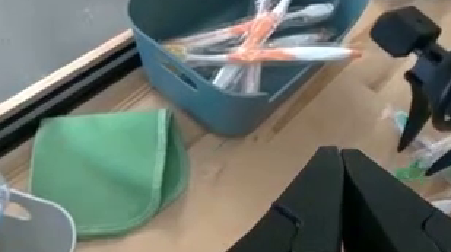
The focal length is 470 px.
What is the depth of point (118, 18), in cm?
163.6
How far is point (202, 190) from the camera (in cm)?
37.7
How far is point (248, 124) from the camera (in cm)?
39.4
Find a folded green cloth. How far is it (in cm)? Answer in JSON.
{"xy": [102, 165], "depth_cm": 35.5}
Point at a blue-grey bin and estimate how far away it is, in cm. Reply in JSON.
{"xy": [190, 91], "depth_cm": 37.5}
